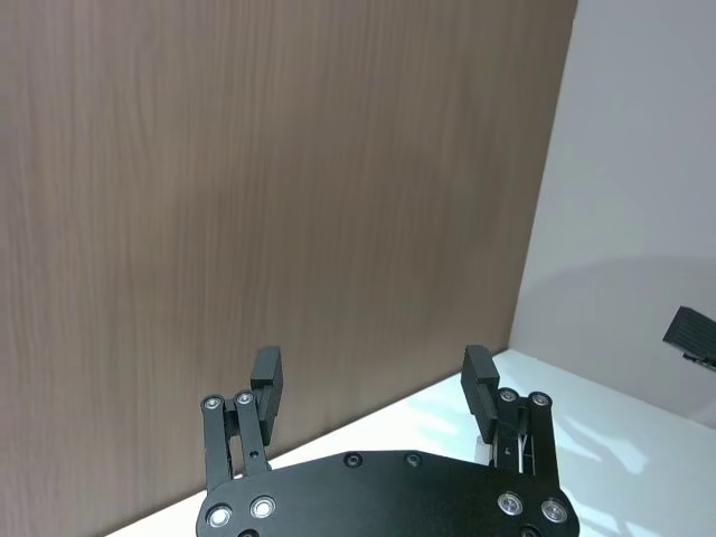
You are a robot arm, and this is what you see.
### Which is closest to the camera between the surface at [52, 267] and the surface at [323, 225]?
The surface at [52, 267]

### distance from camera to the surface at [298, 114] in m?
0.387 m

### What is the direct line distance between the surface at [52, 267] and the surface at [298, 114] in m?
0.225 m

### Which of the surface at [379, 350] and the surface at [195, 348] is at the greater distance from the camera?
The surface at [379, 350]

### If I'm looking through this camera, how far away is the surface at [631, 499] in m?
0.473 m

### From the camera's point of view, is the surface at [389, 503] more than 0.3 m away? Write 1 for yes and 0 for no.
0

